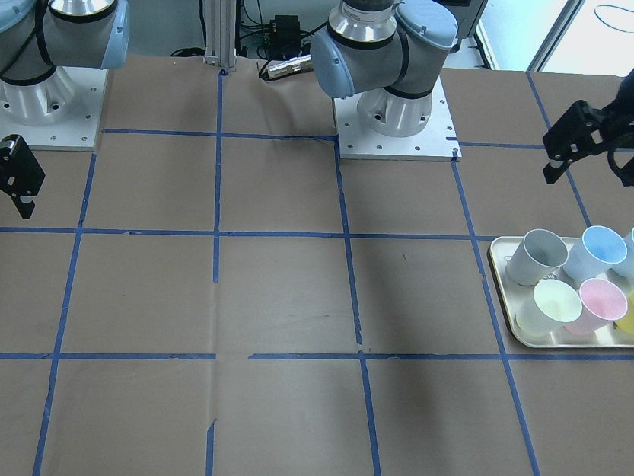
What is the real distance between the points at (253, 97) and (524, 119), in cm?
59.2
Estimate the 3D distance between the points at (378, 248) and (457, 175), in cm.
25.9
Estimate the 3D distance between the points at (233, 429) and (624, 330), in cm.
67.8
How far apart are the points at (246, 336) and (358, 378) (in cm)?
19.3
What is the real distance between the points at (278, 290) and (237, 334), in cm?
10.9
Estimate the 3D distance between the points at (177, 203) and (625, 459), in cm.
84.1
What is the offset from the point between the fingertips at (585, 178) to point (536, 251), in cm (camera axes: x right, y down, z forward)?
11.4, 6.8, 32.2
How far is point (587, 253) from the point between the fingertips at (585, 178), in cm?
35.6
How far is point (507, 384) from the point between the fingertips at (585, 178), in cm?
37.9
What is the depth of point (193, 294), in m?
0.907
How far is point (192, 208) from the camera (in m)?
0.994
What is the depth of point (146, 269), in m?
0.928
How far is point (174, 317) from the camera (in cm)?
88.7
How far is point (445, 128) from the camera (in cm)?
110.9
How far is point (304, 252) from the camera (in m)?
0.958
